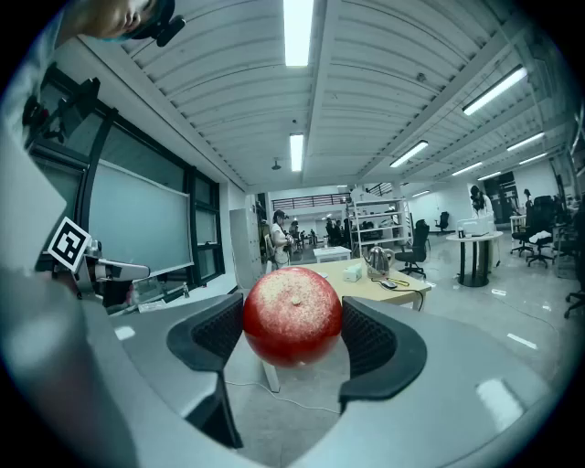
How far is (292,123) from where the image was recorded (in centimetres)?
186.5

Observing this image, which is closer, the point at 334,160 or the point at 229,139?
the point at 229,139

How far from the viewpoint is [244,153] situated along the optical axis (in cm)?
246.6

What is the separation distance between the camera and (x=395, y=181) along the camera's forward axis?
4119 millimetres

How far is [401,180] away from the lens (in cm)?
405.3

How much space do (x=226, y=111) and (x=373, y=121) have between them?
2308mm

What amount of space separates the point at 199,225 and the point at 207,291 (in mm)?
1264

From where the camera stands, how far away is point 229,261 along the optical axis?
2936mm

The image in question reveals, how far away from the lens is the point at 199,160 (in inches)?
79.03

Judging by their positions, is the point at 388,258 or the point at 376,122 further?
the point at 376,122

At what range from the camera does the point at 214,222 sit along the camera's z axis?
9.510 feet

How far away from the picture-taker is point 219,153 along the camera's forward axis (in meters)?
2.304

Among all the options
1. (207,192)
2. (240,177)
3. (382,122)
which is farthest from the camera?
(240,177)

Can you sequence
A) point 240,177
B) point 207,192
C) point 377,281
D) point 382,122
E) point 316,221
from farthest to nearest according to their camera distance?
point 316,221
point 240,177
point 207,192
point 382,122
point 377,281

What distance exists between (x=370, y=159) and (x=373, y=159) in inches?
3.13

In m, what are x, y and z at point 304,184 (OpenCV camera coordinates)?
(0.366, -1.444, 4.175)

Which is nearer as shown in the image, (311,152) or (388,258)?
(388,258)

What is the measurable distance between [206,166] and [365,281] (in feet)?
9.836

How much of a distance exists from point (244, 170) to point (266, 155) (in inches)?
31.57

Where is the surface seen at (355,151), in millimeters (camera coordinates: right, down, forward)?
(1427, -1822, 2768)

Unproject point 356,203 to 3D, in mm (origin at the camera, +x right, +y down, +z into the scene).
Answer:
(1820, -769, 3689)

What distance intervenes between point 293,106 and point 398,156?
9.006ft

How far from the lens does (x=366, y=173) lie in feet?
11.964
